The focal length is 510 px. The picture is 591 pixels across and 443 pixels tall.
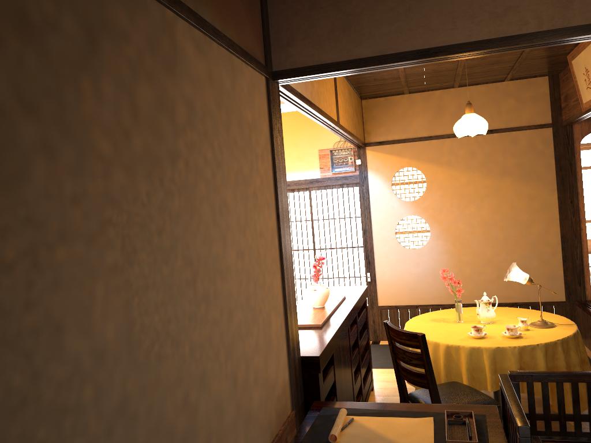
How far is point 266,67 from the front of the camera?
8.41ft

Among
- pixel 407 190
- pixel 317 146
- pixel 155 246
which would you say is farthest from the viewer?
pixel 407 190

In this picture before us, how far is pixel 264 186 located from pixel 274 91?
559 mm

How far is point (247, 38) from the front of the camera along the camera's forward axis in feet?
7.74

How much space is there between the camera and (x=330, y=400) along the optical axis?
3.09 m

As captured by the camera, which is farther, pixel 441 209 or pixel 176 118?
pixel 441 209

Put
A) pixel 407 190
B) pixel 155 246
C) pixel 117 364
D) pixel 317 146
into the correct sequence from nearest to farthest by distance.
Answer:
pixel 117 364 → pixel 155 246 → pixel 317 146 → pixel 407 190

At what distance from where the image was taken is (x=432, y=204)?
6.23 meters

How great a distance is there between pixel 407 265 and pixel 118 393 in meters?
5.41

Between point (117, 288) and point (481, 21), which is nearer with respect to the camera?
point (117, 288)

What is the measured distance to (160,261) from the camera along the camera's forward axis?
1460 millimetres

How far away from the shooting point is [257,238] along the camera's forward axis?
2.28m

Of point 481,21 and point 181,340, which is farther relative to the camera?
point 481,21

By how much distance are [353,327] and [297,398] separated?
4.80 feet

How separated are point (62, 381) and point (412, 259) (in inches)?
221

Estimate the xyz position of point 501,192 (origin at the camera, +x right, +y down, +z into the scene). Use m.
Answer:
(2.43, -0.16, 6.02)

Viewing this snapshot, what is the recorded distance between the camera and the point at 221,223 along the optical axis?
1901 mm

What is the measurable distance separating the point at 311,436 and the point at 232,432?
0.50 m

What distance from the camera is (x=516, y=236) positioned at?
19.7ft

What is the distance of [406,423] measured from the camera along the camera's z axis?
2.27 m

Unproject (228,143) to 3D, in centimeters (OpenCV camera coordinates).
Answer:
(-27, -25, 203)

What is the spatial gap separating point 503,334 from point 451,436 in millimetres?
1909

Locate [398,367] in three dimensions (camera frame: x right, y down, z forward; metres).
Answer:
(0.69, 1.08, 3.43)
